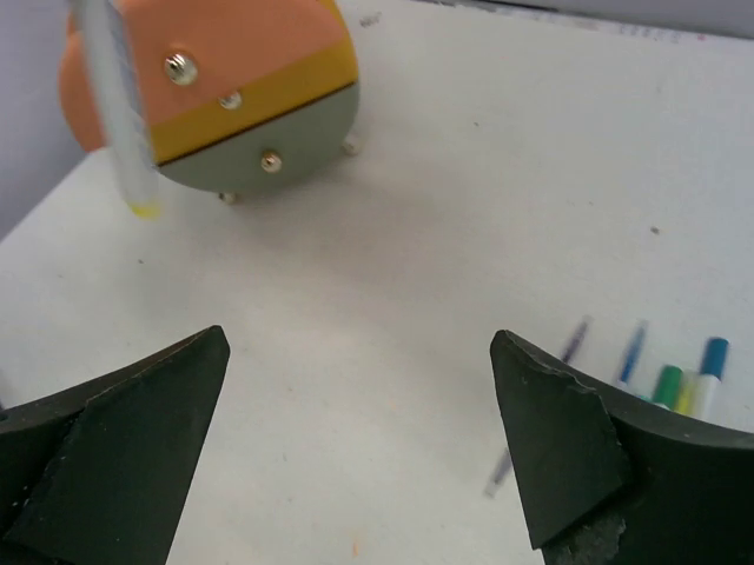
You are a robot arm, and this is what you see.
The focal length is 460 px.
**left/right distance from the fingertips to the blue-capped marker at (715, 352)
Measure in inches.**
right 9.5 inches

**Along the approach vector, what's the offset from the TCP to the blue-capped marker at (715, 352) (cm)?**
8.7 centimeters

